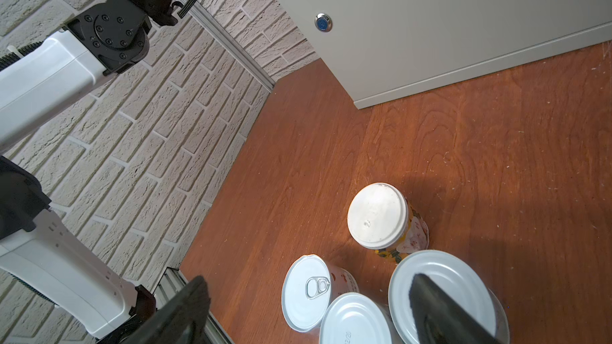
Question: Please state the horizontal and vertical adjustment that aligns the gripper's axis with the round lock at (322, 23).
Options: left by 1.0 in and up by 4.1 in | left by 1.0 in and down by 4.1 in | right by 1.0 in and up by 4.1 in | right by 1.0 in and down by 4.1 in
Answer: right by 1.0 in and up by 4.1 in

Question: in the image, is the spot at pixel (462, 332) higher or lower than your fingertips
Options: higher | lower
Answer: lower

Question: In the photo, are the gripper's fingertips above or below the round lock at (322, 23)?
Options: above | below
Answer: below

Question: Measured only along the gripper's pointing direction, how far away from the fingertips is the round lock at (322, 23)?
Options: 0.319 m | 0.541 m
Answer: 0.319 m

